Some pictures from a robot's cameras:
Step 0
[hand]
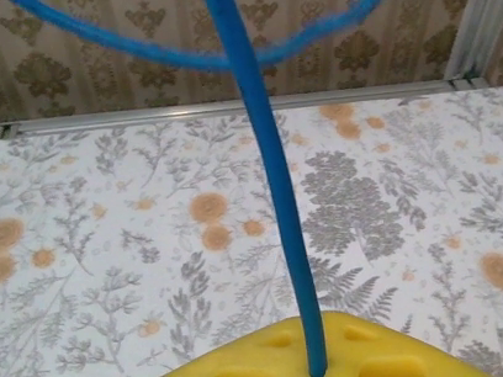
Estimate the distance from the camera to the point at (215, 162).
56.6 cm
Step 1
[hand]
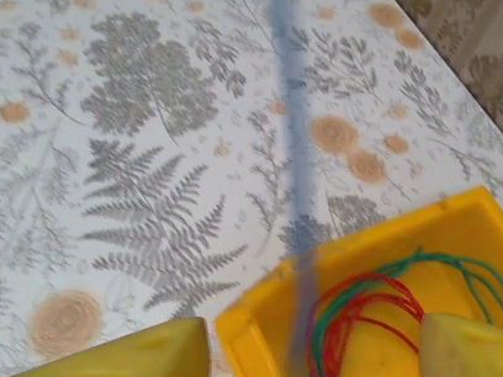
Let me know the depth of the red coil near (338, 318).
30.0 cm
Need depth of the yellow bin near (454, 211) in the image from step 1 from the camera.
27.9 cm
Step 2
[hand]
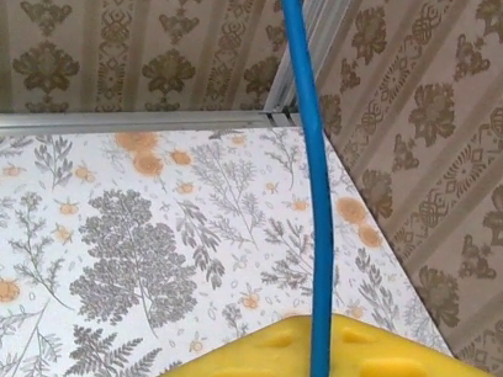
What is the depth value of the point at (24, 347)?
39.8 cm
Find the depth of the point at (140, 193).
52.0 cm
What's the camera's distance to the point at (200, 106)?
70.2 cm
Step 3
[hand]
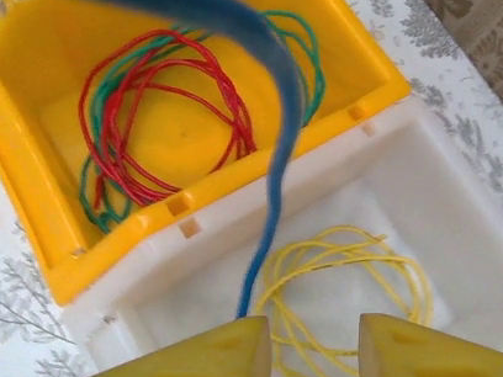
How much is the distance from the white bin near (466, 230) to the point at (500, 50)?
16.1 cm
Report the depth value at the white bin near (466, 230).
21.9 cm
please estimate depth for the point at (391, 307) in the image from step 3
25.7 cm
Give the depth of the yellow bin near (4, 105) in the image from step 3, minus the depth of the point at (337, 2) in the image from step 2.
-36.3 cm
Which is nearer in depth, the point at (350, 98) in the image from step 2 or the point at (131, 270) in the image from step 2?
the point at (131, 270) in the image from step 2
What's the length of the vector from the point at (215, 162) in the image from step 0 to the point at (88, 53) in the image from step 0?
23.0 cm
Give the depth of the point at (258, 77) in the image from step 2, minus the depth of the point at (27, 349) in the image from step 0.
25.7 cm
